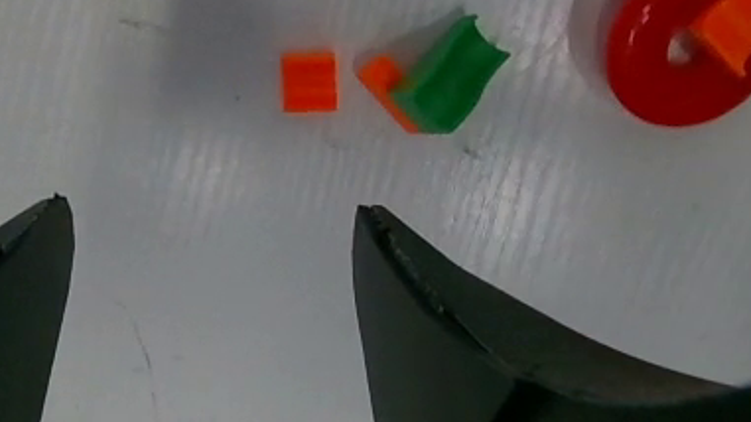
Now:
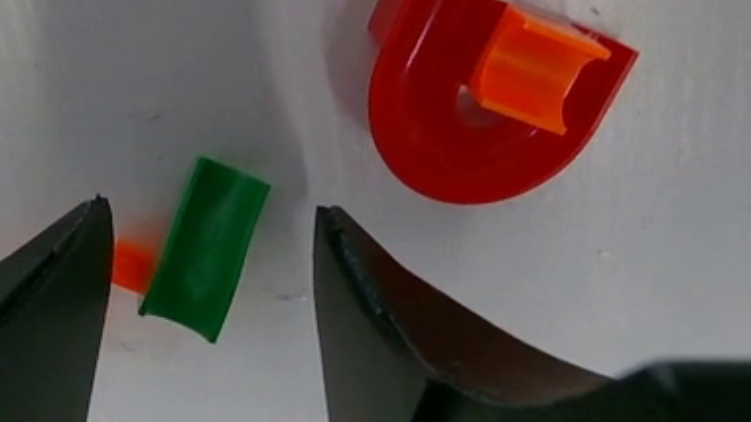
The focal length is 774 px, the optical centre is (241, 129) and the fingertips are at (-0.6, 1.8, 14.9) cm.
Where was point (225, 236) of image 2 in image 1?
[471, 73]
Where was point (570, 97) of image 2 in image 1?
out of view
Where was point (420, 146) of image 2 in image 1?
[637, 79]
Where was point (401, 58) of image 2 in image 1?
[642, 6]
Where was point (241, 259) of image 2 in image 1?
[478, 91]
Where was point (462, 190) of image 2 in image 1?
[663, 115]
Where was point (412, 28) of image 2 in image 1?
out of view
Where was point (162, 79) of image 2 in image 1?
out of view
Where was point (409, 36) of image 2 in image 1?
out of view
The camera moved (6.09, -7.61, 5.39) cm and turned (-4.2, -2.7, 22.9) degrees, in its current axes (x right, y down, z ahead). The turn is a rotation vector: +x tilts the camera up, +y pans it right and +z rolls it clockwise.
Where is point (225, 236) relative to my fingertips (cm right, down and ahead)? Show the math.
Match in image 1: (471, 73)
Lens distortion: small
Without the rotation = (471, 73) rotated by (4.2, 2.7, -22.9) degrees = (461, -79)
Parallax in y = -79 - 236 = -315 px
Pixels from centre = -79 - 129 = -208 px
Depth = (focal length * move down - pixels from centre * move ahead) / parallax = (774 * (-7.61) - (-208) * 5.39) / (-315) = (-5890.14 - (-1121.12)) / (-315) = -4769.02 / (-315) = 15.1 cm
Right of the camera = (x - centre x) * depth / focal length = (225 - 241) * 15.1 / 774 = -0.3 cm
Down from the camera = (y - centre y) * depth / focal length = (236 - 129) * 15.1 / 774 = 2.1 cm
From the fingertips = (right, down, depth) - fingertips = (-0.3, 2.1, 15.1) - (-0.6, 1.8, 14.9) = (0.3, 0.3, 0.2) cm
Between the fingers? yes
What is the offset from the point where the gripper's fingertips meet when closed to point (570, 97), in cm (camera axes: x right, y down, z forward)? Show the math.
Match in image 1: out of view, so can't triangulate
Depth by eye: about 14.4 cm
Right of the camera = (x - centre x) * depth / focal length = (570 - 241) * 14.4 / 774 = 6.1 cm
Down from the camera = (y - centre y) * depth / focal length = (97 - 129) * 14.4 / 774 = -0.6 cm
From the fingertips = (right, down, depth) - fingertips = (6.1, -0.6, 14.4) - (-0.6, 1.8, 14.9) = (6.7, -2.4, -0.5) cm
Between the fingers? no
